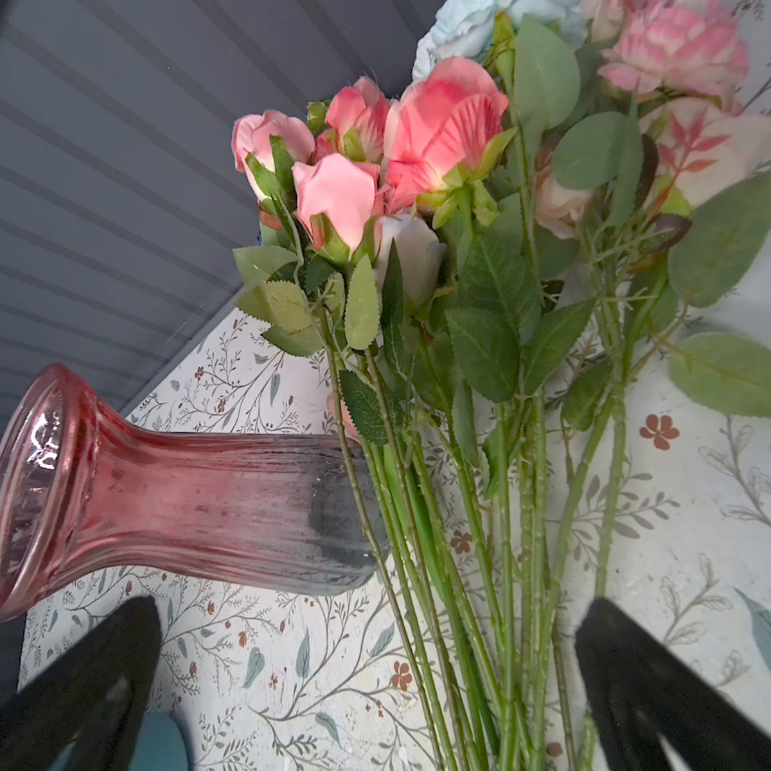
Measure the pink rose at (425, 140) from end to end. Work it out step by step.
Actual span ≈ 6.9 cm
Opposite edges: (387, 171), (495, 85)
Span in the image = √((495 − 387)² + (171 − 85)²) = 138 px
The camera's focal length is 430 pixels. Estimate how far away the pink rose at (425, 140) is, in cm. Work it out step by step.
Depth = focal length × actual span / span in the image = 430 × 6.9 / 138 = 21.5 cm
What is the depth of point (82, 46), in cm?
33.4
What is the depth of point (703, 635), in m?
0.195
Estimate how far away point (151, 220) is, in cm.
46.4
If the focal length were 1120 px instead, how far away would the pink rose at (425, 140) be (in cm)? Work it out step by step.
Depth = focal length × actual span / span in the image = 1120 × 6.9 / 138 = 56.0 cm
